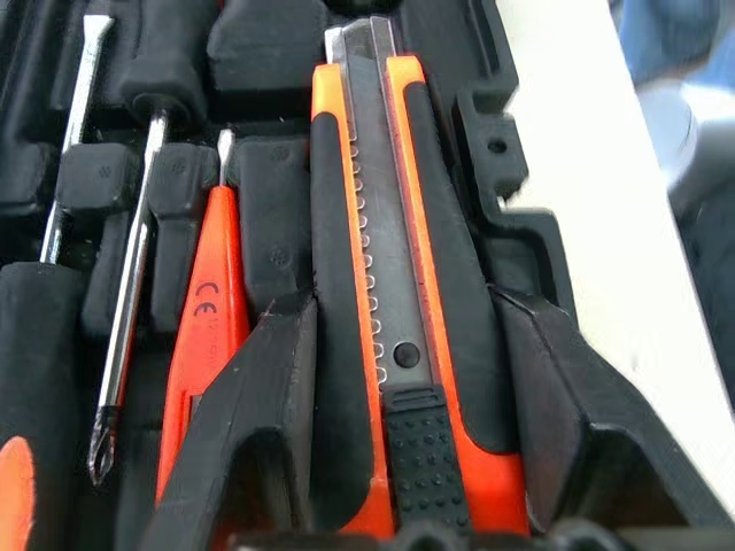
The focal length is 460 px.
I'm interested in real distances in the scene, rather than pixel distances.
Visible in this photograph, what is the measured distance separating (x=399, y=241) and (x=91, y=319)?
2.78 inches

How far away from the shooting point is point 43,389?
0.305 ft

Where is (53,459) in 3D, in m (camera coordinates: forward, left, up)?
(0.089, 0.063, -0.036)

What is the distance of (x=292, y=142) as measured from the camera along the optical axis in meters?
0.117

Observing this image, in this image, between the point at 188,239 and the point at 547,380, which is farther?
the point at 188,239

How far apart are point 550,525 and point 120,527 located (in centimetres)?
8.1

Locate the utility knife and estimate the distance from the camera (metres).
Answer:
(389,264), 0.094 metres

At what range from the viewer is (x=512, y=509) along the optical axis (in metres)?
0.073

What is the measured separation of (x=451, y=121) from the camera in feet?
0.388

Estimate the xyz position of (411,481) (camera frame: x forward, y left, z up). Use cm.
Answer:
(7.3, -0.7, -3.3)

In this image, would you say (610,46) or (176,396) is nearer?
(176,396)

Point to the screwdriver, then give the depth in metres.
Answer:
(128, 288), 0.102 metres

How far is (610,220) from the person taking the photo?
134 mm

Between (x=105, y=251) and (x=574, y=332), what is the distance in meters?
0.101

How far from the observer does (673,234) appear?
5.21 inches

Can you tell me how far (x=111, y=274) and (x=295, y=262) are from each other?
4.2cm

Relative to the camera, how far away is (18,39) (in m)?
0.129

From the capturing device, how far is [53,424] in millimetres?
92
